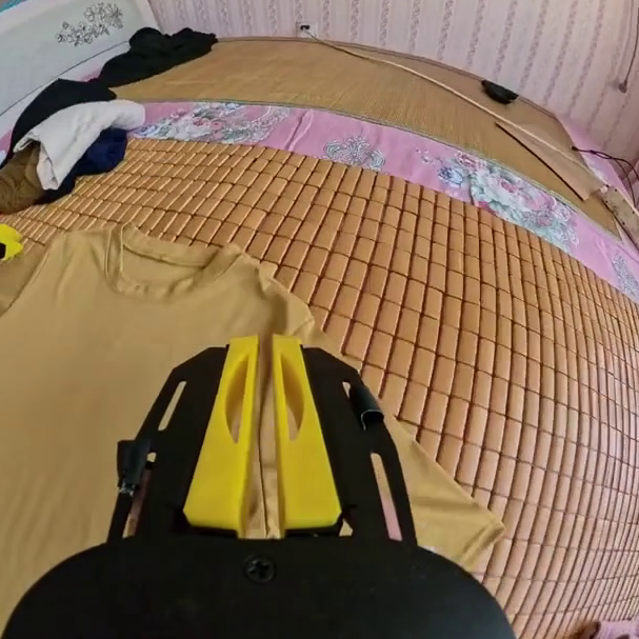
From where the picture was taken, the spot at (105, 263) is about 283 mm away.
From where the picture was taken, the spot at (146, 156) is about 403 mm away.
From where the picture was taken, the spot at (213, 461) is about 63 mm away.
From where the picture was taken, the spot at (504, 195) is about 417 mm away.
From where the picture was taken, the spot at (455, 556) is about 182 mm away.
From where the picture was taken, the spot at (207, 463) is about 63 mm away.
